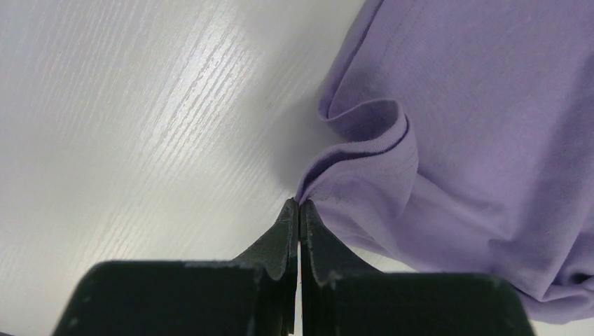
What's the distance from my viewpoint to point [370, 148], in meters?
~0.154m

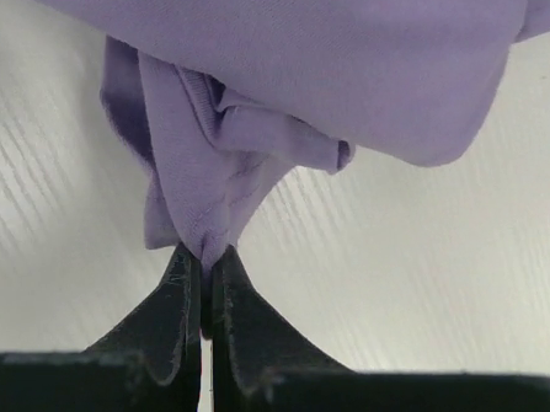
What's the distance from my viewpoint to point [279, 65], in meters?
~0.144m

